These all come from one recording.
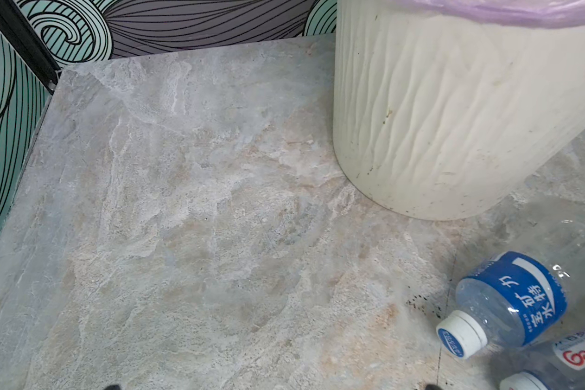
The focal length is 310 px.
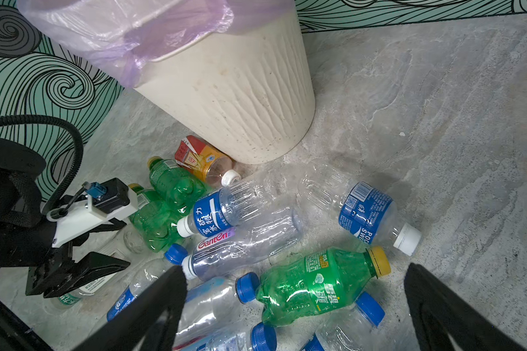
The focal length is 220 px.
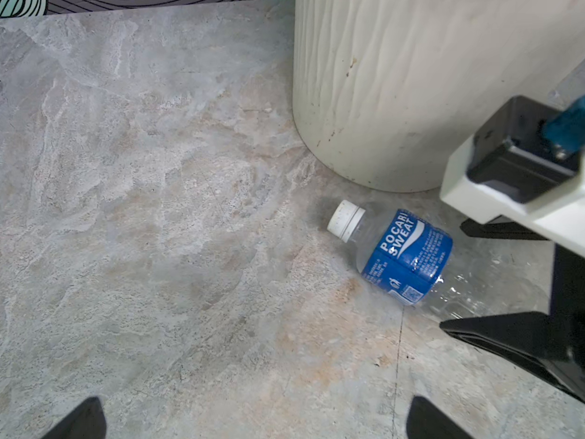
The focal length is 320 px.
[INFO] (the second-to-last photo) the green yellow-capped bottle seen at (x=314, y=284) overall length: 6 inches.
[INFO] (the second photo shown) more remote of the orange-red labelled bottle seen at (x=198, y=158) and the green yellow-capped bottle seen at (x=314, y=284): The orange-red labelled bottle.
